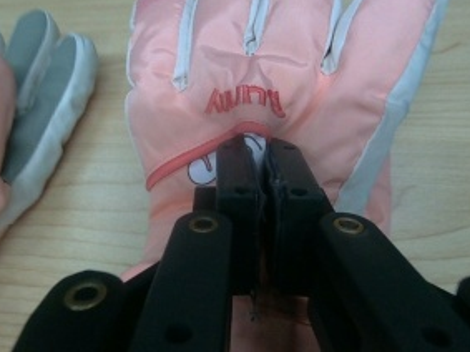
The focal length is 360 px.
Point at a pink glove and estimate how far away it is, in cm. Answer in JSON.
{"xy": [254, 62], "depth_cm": 12.7}
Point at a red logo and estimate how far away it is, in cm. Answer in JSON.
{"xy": [246, 93], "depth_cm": 12.4}
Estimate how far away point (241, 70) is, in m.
0.128
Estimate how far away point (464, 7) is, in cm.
23.4
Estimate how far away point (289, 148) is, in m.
0.108
